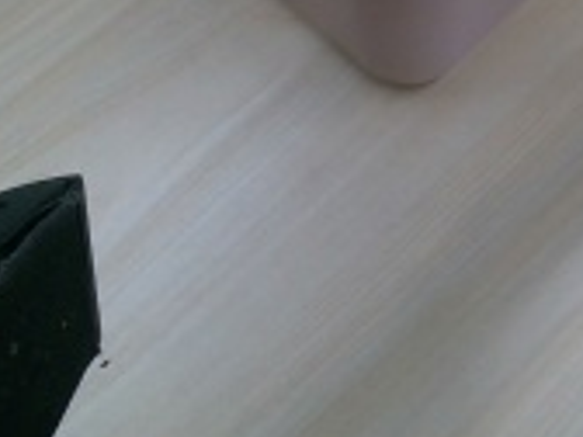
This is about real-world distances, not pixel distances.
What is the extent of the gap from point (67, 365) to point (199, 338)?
0.157 meters

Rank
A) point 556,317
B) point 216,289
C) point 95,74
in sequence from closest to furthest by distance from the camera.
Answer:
point 556,317 < point 216,289 < point 95,74

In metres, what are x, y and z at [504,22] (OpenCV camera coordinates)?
(0.074, -0.068, 0.252)

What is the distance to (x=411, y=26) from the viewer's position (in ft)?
0.681

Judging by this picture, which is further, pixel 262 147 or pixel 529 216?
pixel 262 147

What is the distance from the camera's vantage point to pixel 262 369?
23.8 cm

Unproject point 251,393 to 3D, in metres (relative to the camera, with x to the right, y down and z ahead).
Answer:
(-0.011, 0.053, 0.237)

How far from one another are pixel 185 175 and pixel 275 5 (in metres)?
0.069

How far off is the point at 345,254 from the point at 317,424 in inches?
2.05

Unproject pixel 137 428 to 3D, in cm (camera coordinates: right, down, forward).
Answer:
(-4.6, 6.3, 24.1)

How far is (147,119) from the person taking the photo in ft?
0.875

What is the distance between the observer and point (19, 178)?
0.271 m

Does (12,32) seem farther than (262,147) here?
Yes

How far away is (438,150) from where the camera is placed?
0.803 ft

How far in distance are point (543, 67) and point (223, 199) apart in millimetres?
116

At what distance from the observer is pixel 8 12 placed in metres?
0.288

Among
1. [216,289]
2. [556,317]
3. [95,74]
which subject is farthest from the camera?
[95,74]

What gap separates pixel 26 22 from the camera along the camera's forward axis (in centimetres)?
28.5

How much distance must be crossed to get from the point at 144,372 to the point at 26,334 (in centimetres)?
17.0

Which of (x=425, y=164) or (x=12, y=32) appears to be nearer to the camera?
(x=425, y=164)

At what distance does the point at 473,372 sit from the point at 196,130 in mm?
122

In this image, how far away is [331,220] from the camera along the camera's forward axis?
0.806ft

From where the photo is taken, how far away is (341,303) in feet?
0.783
